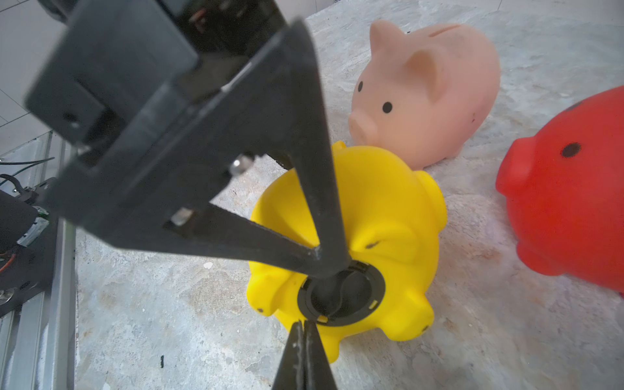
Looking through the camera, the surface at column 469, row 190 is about 20.5 centimeters away.
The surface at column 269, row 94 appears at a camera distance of 5.1 centimeters.
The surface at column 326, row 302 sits 11.2 centimeters from the camera.
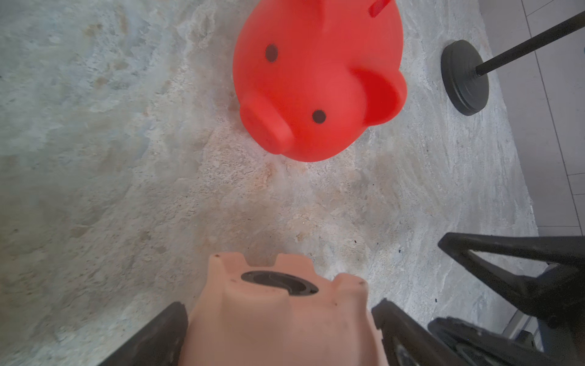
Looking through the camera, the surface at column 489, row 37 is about 43.3 centimeters away.
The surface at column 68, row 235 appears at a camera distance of 12.0 centimeters.
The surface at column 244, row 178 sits 16.7 centimeters from the camera.
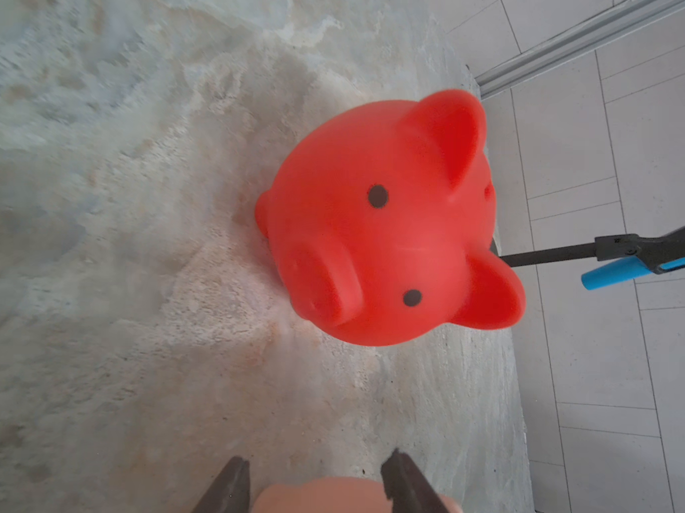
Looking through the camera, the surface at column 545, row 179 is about 64.5 centimeters away.
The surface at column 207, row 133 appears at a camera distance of 15.6 centimeters.
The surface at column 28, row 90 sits 10.5 centimeters from the camera.
